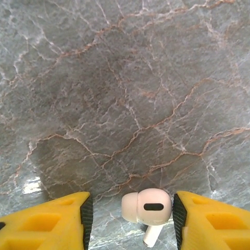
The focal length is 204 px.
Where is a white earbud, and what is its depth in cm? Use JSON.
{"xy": [146, 206], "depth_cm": 8.5}
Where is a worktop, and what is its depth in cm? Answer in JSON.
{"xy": [121, 78], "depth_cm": 7.8}
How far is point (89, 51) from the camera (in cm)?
7.4
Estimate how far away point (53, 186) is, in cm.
8.8
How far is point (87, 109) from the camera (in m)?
0.080
